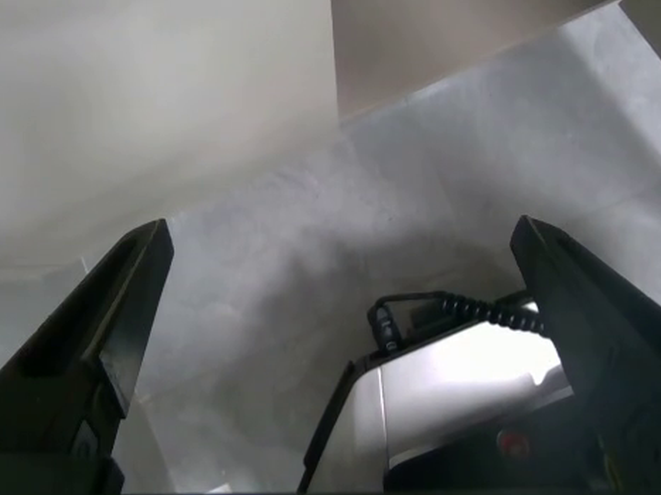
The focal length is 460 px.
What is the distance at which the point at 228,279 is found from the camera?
0.68m

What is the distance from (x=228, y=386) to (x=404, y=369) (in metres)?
0.34

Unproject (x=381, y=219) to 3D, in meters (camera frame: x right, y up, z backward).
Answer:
(0.074, 0.041, -0.689)

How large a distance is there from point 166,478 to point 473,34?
72.7 cm

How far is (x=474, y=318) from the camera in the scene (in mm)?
437

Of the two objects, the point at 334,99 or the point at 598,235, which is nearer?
the point at 334,99

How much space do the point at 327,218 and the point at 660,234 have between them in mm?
480

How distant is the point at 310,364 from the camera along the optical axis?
26.87 inches

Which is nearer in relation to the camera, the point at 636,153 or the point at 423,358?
the point at 423,358

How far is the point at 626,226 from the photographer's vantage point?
0.68 m

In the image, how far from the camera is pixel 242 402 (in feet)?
2.24

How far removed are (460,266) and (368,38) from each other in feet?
1.15

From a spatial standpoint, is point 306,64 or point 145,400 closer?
point 306,64

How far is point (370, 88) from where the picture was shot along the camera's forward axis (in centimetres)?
50.1

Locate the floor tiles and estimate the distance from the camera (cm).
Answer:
[283, 321], 68.4 cm

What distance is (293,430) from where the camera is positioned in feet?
2.23

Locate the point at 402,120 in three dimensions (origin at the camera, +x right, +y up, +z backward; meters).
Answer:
(0.107, 0.190, -0.697)

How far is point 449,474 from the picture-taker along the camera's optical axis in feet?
1.42
